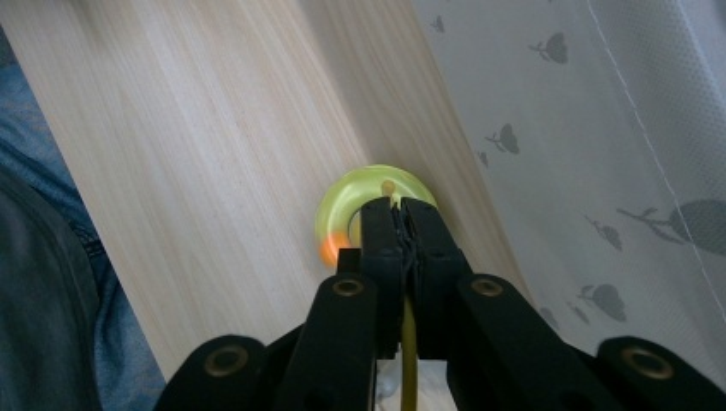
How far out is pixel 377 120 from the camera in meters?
0.298

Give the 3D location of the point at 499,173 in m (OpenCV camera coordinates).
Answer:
(0.094, -0.022, 0.252)

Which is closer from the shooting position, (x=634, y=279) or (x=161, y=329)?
(x=634, y=279)

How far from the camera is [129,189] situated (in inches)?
11.96

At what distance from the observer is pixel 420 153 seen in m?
0.298

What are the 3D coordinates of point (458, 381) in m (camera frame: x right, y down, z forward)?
(0.020, 0.035, 0.075)

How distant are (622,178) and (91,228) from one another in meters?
0.412

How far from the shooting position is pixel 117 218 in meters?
0.304

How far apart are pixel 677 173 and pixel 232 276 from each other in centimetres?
28.5

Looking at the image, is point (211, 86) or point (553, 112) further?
point (211, 86)

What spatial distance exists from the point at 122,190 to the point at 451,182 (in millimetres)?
269

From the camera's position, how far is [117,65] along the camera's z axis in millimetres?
303

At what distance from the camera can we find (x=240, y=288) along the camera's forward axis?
0.302m

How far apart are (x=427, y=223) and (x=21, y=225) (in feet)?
1.200

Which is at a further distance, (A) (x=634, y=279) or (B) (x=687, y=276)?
(A) (x=634, y=279)

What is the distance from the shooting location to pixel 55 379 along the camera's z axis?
1.023 feet

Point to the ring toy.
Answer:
(343, 213)

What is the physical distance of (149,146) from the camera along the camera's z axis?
30.3cm
